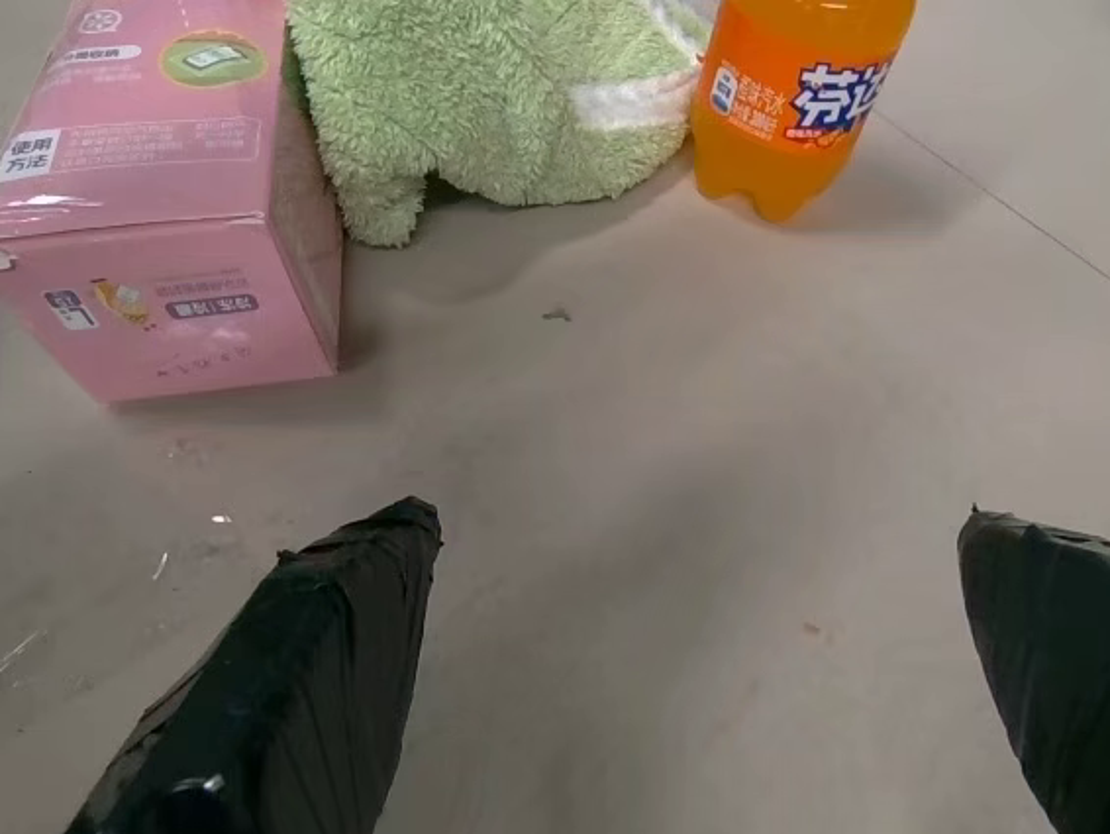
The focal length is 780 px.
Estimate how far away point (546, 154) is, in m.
0.241
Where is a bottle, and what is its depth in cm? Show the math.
Location: (803, 97)
Edge pixels: (704, 57), (865, 119)
Size in pixels = sqrt((865 - 704)^2 + (119 - 57)^2) = 173 px
True size ≈ 5.6 cm
Depth = focal length * true size / size in pixels = 780 * 5.6 / 173 = 25.2 cm
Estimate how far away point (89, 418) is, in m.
0.189
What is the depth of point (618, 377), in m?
0.226
